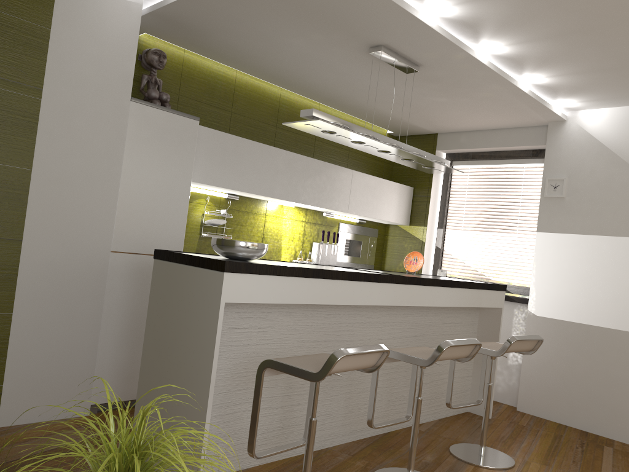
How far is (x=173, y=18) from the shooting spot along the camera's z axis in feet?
12.0

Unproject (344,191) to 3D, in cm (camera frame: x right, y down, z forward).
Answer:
(30, -43, 531)

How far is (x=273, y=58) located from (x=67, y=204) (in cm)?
190

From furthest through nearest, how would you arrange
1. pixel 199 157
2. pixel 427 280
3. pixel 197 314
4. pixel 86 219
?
pixel 199 157, pixel 427 280, pixel 86 219, pixel 197 314

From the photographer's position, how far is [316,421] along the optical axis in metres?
2.42

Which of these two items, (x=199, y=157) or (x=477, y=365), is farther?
(x=477, y=365)

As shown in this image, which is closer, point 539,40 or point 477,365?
point 539,40

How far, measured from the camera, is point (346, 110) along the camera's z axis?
5.51 m

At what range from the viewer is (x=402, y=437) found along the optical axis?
3821mm

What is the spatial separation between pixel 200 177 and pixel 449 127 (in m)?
2.82

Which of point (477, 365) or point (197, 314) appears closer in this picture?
point (197, 314)

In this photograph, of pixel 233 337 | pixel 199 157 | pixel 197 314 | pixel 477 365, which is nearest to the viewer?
pixel 197 314

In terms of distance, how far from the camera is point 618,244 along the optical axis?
453 centimetres

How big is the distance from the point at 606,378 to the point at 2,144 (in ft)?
15.4

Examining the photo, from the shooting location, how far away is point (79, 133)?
11.0ft

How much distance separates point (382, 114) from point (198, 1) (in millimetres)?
2554

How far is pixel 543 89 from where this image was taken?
443 centimetres

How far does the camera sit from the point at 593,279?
183 inches

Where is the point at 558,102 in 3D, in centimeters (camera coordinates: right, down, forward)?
(211, -115, 471)

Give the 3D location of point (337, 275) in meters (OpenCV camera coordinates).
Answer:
(0.13, 0.23, 3.09)

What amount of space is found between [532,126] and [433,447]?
3221 millimetres

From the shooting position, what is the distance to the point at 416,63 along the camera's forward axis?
3960mm

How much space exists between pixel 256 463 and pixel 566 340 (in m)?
3.06
